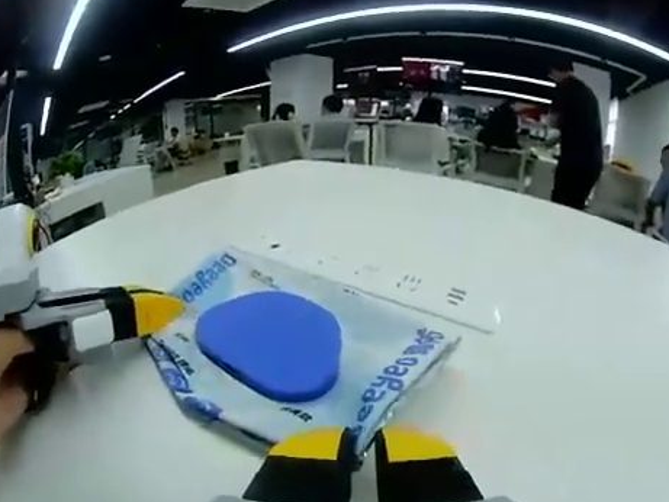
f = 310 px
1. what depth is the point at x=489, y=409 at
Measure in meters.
It's about 0.144 m away.
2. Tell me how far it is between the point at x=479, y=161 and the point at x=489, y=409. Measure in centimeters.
~258.4 cm
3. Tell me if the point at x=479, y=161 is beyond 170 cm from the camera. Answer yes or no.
Yes.
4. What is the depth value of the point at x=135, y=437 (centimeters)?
Roughly 12.6 cm.
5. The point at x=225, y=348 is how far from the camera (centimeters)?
The point at x=225, y=348 sits about 18.2 cm away.
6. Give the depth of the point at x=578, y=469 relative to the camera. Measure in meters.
Roughly 0.092 m from the viewpoint.
